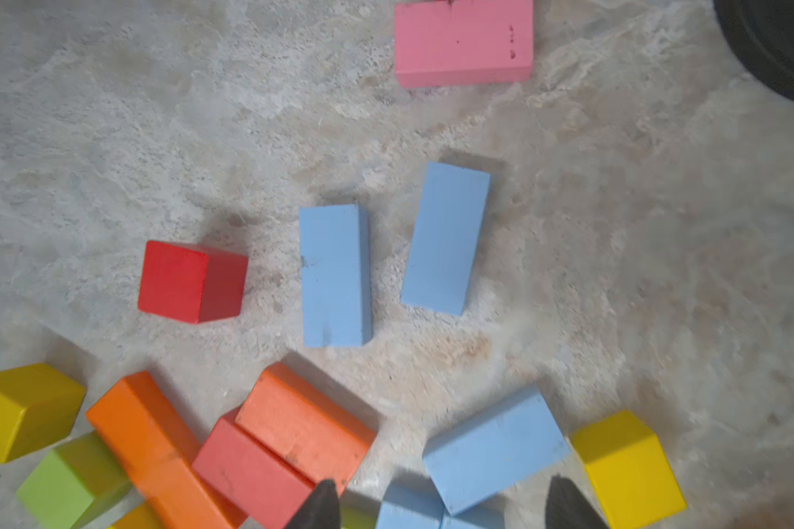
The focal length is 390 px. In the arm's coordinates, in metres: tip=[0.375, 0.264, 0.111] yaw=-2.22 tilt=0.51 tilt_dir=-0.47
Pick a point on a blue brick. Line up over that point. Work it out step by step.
Blue brick: at (496, 447)
Spot straight below the gripper: (466, 390)
Error right in the picture ≈ 0.014 m
Error up in the picture ≈ -0.020 m
Picture right, in the arm's axes = (cos(yaw), sin(yaw)) = (cos(-2.22), sin(-2.22)) = (-0.605, -0.797)
Picture up, in the arm's axes = (-sin(yaw), cos(yaw)) = (0.797, -0.605)
Move = error right · picture right + error up · picture up = 0.014 · (-0.605, -0.797) + (-0.020) · (0.797, -0.605) = (-0.024, 0.001) m
Target = tip + move = (0.375, 0.264) + (-0.024, 0.001) = (0.351, 0.265) m
Distance to move = √((-0.024)² + 0.001²) = 0.024 m
Lined up to begin with (within 0.02 m)? 0.024 ≥ 0.02, so no
